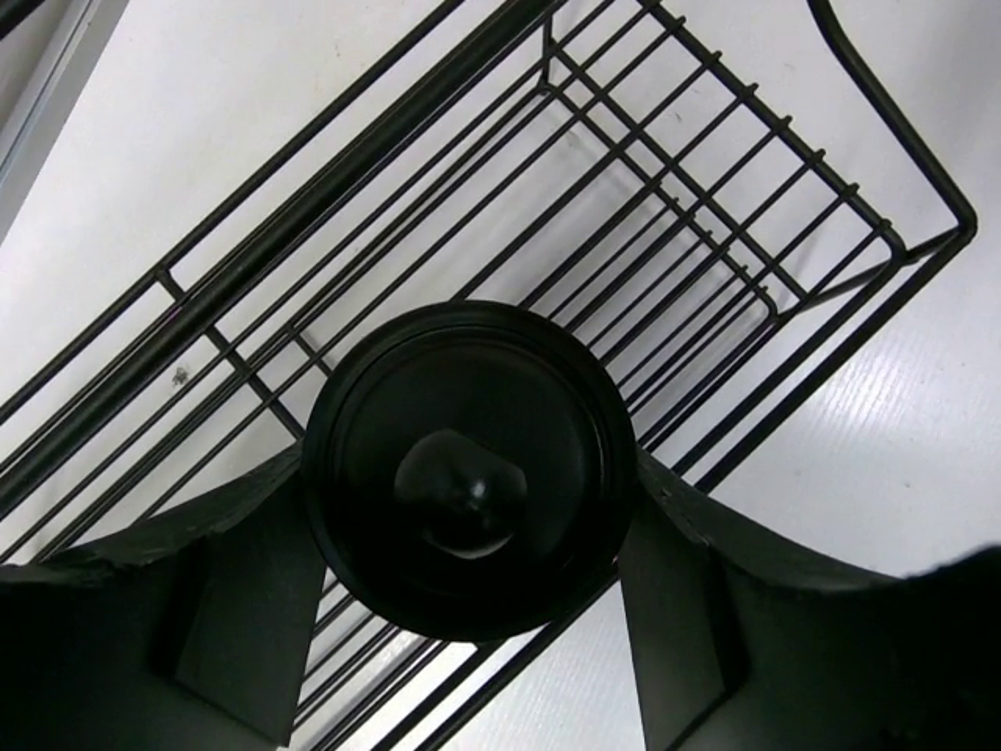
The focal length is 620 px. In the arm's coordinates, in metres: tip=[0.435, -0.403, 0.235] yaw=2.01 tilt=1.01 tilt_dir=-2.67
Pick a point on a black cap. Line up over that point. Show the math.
Black cap: at (471, 446)
Where the gripper would land: (475, 449)
Offset right in the image ≈ 0.004 m
Offset up in the image ≈ -0.001 m
Image right, in the arm's axes = (cos(yaw), sin(yaw)) = (cos(2.01), sin(2.01)) = (-0.425, 0.905)
Image up, in the arm's axes = (-sin(yaw), cos(yaw)) = (-0.905, -0.425)
Move = offset right × image right + offset up × image up = 0.004 × (-0.425, 0.905) + (-0.001) × (-0.905, -0.425) = (-0.001, 0.004) m
Goal = tip + move = (0.435, -0.403) + (-0.001, 0.004) = (0.434, -0.399) m
Length of the move = √((-0.001)² + 0.004²) = 0.004 m
Lined up to begin with (within 0.02 m)? 0.004 < 0.02, so yes
